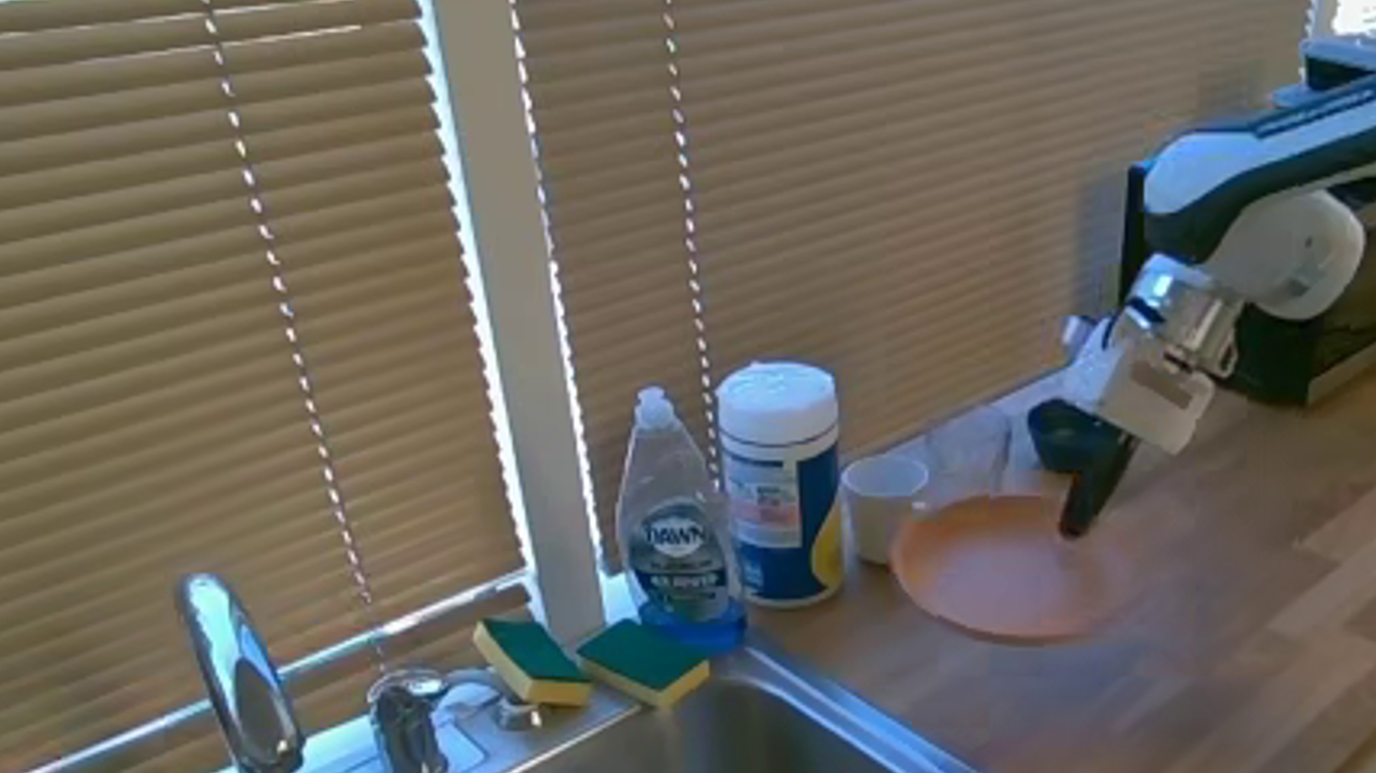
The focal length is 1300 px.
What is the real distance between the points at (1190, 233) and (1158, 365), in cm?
15.6
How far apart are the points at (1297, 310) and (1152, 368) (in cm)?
12.2
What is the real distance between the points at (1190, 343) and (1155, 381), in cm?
4.4
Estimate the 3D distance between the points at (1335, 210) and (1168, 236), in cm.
13.4
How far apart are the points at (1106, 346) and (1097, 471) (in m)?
0.12
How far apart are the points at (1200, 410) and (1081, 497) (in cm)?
14.7
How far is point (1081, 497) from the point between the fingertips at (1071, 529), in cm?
3.1
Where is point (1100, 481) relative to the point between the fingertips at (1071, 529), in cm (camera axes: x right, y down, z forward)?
2.0, -4.0, -2.6
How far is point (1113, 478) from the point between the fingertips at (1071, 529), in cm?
5.6
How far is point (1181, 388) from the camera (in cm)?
110.2
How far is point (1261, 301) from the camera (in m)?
0.97
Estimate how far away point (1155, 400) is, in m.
1.07
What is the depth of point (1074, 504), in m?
1.09
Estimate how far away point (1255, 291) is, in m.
0.96
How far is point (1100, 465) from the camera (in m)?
1.07
